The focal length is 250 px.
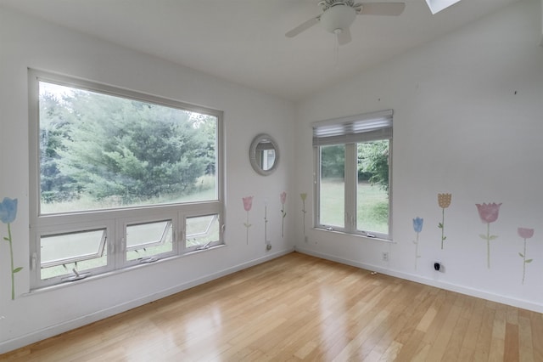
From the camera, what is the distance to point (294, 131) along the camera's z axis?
432cm

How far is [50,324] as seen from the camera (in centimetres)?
205

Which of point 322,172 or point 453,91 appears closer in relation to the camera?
point 453,91

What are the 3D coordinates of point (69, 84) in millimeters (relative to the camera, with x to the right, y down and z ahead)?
(-1750, -833, 2182)

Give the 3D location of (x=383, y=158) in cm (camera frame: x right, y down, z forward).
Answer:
(152, -30, 342)

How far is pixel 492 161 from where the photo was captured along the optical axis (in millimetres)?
2627

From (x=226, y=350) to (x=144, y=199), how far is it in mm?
1644

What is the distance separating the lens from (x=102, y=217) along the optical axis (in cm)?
235

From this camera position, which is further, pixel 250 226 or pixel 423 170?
pixel 250 226

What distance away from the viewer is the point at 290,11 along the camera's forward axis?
223cm

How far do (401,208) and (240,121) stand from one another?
2412 millimetres

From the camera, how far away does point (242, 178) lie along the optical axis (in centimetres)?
352

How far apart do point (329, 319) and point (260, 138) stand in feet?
8.05

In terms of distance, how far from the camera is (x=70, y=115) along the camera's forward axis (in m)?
2.20

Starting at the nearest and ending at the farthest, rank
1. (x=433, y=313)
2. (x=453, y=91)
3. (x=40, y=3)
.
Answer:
(x=40, y=3) < (x=433, y=313) < (x=453, y=91)

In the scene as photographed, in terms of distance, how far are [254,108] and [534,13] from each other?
10.2 ft

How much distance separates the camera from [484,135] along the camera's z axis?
8.74ft

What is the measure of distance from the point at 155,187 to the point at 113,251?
732 millimetres

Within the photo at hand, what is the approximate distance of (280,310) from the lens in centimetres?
247

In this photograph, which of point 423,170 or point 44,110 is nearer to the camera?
point 44,110

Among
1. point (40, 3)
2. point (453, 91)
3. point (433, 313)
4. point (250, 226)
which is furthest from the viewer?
point (250, 226)

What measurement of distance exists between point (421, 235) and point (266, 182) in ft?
7.10

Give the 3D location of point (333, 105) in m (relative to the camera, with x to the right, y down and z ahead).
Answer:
(0.93, -1.13, 3.81)
